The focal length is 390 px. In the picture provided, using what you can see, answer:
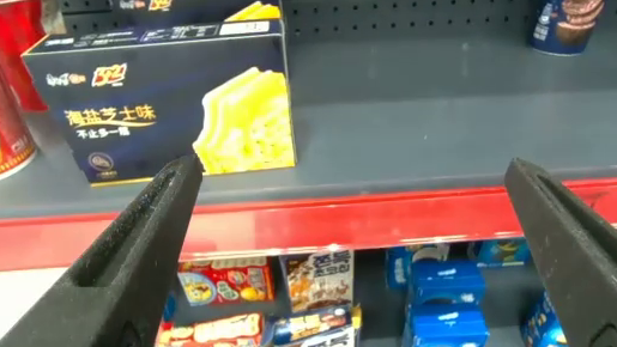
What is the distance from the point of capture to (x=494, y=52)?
18.23 inches

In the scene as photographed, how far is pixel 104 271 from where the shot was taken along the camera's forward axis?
82 millimetres

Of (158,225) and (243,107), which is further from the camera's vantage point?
(243,107)

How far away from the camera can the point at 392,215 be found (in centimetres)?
28.8

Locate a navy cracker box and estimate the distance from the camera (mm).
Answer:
[168,104], 266 mm

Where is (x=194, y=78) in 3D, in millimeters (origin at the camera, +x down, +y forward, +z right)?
(-60, 256, -73)

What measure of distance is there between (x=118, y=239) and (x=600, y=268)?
103mm

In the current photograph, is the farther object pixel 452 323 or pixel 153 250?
pixel 452 323

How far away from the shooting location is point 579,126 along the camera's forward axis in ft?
1.11

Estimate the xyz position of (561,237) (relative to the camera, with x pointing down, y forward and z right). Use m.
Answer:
(0.015, 0.091, 0.060)

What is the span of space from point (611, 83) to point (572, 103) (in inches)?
3.13

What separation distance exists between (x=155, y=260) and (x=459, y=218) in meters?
0.25

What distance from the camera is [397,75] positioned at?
0.42 meters

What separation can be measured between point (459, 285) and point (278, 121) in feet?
1.27

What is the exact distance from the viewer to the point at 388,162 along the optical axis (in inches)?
12.12

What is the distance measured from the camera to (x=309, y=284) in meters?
0.58

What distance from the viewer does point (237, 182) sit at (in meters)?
0.30

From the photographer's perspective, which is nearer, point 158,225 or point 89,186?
point 158,225
